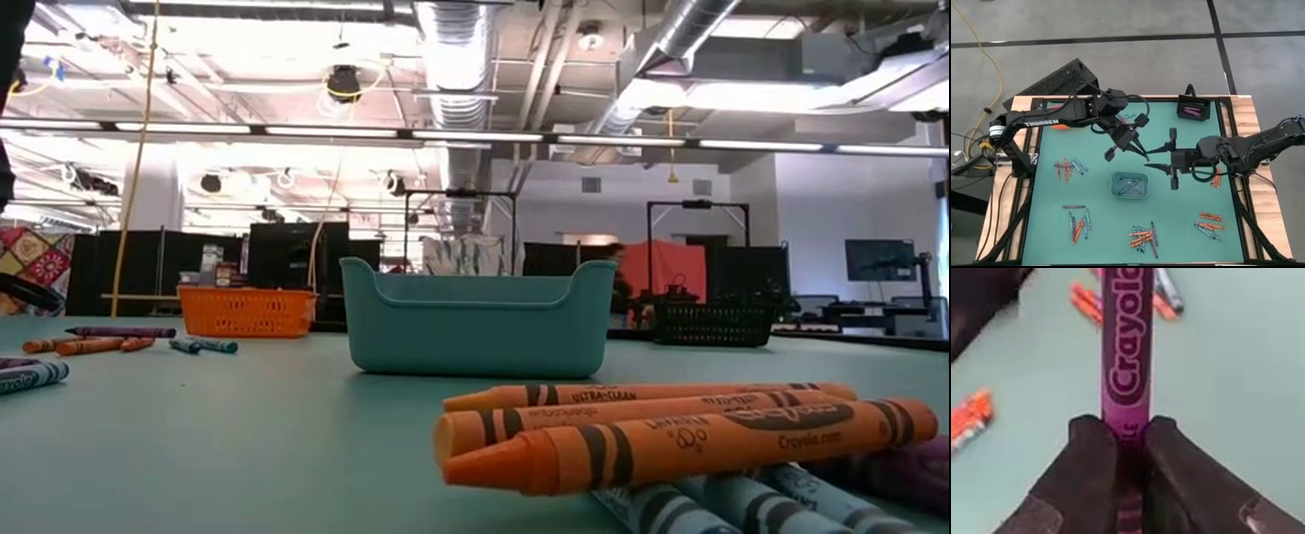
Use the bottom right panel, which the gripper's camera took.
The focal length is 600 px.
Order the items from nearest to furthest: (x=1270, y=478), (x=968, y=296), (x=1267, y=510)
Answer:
(x=1267, y=510), (x=968, y=296), (x=1270, y=478)

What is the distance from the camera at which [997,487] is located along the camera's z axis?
468 millimetres

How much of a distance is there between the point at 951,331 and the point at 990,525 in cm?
20.3

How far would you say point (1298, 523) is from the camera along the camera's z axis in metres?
0.07

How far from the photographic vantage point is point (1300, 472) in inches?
15.95

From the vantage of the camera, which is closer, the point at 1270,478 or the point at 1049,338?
the point at 1270,478

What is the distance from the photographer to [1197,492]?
0.256 ft

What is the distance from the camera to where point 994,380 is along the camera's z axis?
526mm

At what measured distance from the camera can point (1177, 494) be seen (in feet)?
0.26

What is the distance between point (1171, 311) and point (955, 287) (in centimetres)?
41.2

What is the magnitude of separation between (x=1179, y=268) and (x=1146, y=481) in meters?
0.46

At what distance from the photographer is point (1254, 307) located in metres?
0.49

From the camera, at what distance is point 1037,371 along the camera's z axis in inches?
20.36

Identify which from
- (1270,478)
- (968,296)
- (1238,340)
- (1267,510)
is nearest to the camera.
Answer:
(1267,510)

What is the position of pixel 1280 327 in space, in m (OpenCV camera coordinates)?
(0.116, -0.058, 0.468)

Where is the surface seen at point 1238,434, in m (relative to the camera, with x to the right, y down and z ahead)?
(0.076, 0.022, 0.432)

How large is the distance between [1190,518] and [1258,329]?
0.42m

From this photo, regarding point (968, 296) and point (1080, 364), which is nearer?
point (968, 296)

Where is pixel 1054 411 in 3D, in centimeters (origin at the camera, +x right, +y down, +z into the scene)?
(-6.1, 0.8, 48.9)

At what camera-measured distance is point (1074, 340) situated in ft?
1.71

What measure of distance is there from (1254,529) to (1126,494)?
0.106ft

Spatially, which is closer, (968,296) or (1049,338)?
(968,296)
